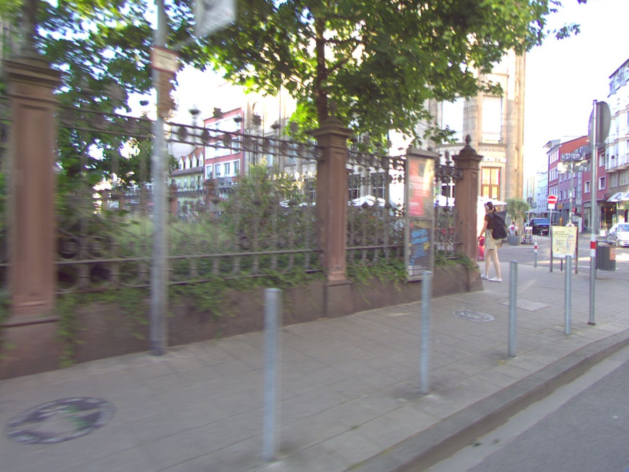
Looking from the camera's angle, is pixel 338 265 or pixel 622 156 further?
pixel 622 156

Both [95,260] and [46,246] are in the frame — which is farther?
[95,260]

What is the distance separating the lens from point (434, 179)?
23.0 ft

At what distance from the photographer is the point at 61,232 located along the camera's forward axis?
13.1 ft

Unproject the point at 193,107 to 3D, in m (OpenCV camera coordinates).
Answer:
(-1.25, -1.28, 4.48)

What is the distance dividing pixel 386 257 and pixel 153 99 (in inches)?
158

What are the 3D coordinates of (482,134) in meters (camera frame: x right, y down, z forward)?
(13.16, -7.67, 33.88)

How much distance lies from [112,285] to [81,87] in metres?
1.74

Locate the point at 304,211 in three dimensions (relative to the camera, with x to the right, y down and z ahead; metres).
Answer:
(-0.13, -0.30, 5.60)

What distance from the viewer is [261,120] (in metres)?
5.09

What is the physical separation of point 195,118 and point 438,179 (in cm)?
546

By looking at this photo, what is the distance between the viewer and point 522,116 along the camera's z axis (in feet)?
121

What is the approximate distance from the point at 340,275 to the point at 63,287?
10.6ft

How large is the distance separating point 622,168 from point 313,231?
2080 inches

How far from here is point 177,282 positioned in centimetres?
453

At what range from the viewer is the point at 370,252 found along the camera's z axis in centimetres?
677

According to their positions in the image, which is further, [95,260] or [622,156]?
[622,156]

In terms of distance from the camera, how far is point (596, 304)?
7.38 m

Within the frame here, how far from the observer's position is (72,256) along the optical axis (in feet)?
13.9

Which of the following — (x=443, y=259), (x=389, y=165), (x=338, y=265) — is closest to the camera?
(x=338, y=265)

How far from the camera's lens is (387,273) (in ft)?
21.2

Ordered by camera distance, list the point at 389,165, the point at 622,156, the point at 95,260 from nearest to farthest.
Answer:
the point at 95,260, the point at 389,165, the point at 622,156

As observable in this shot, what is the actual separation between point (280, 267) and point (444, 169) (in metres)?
3.74
